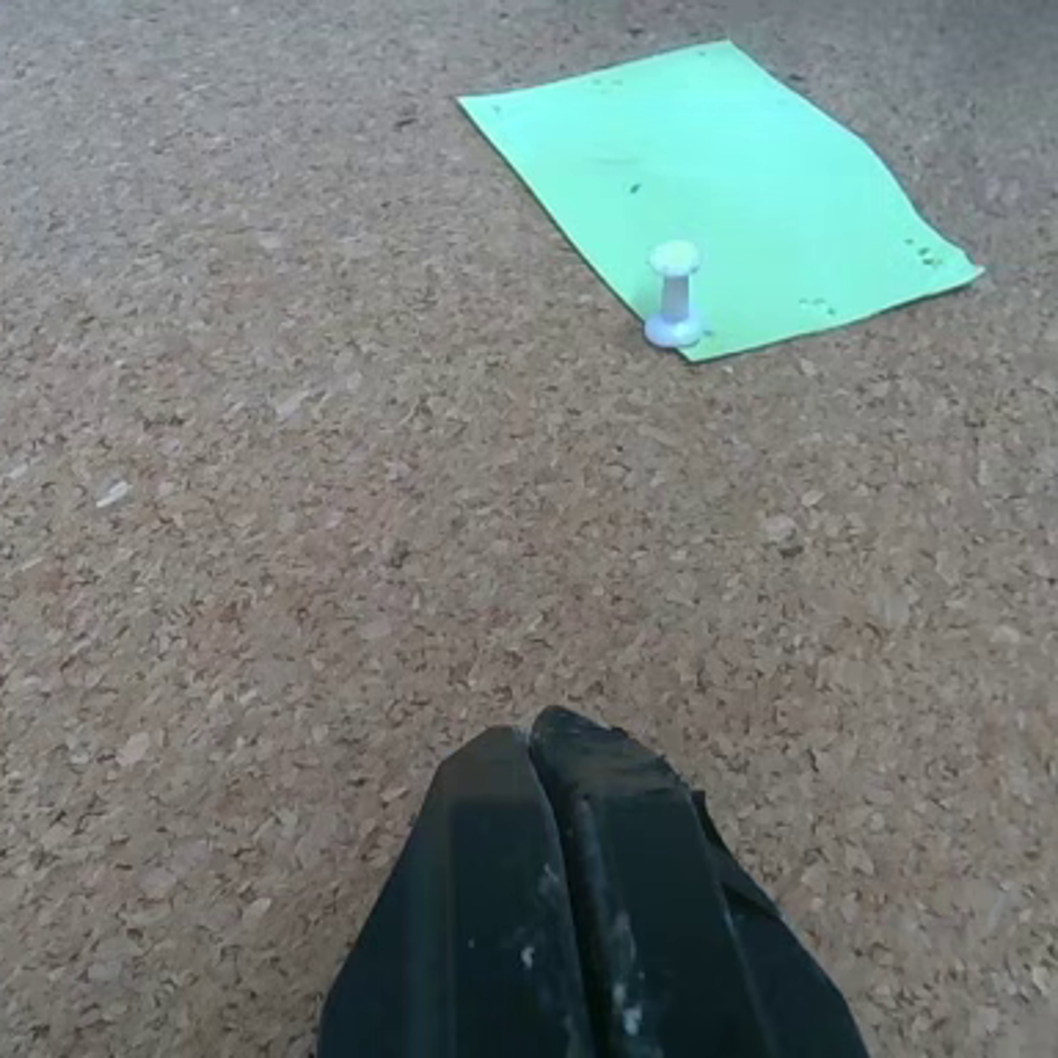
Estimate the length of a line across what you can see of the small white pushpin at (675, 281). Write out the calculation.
Actual size ~ 1.4 cm
Edge pixels: (675, 241), (675, 345)
Apparent size = 345 - 241 = 104 px
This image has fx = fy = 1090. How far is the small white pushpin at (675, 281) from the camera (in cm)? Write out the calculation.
Distance from the camera = focal length * actual size / apparent size = 1090 * 1.4 / 104 = 14.7 cm
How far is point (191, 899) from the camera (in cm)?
9.9
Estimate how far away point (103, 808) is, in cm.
10.4
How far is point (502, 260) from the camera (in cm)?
15.7
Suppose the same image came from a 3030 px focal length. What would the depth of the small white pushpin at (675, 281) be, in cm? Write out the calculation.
Distance from the camera = focal length * actual size / apparent size = 3030 * 1.4 / 104 = 40.8 cm
